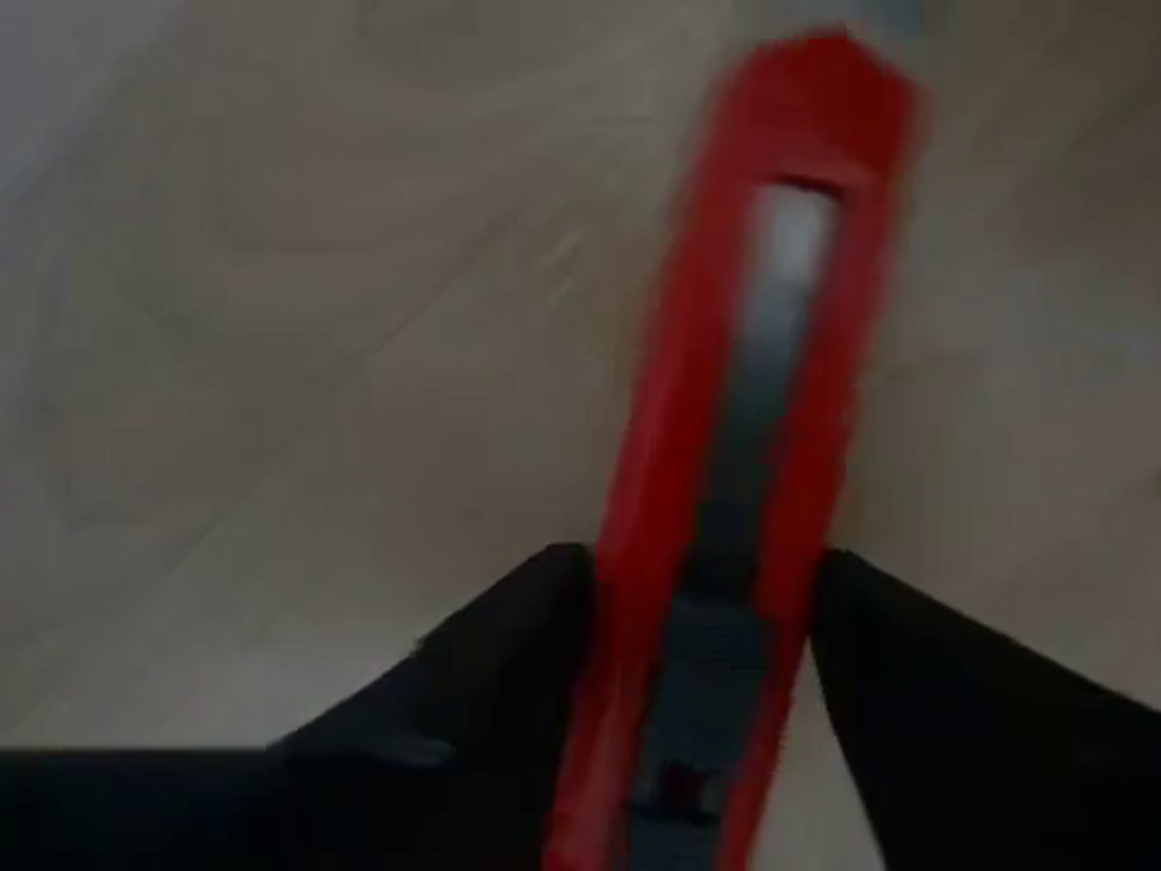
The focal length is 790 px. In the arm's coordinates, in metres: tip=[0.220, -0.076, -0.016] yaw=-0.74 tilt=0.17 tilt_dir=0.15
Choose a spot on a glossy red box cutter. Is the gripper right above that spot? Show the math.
Glossy red box cutter: at (751, 436)
Where the gripper would land: (692, 578)
Gap right in the image ≈ 0.003 m
Gap up in the image ≈ 0.023 m
Image right, in the arm's axes = (cos(yaw), sin(yaw)) = (cos(-0.74), sin(-0.74)) = (0.738, -0.674)
Image up, in the arm's axes = (-sin(yaw), cos(yaw)) = (0.674, 0.738)
Move = gap right × image right + gap up × image up = 0.003 × (0.738, -0.674) + 0.023 × (0.674, 0.738) = (0.018, 0.015) m
Goal = tip + move = (0.220, -0.076) + (0.018, 0.015) = (0.238, -0.061) m
Distance to move = √(0.018² + 0.015²) = 0.023 m
Lined up (within 0.02 m)? 0.023 ≥ 0.02, so no
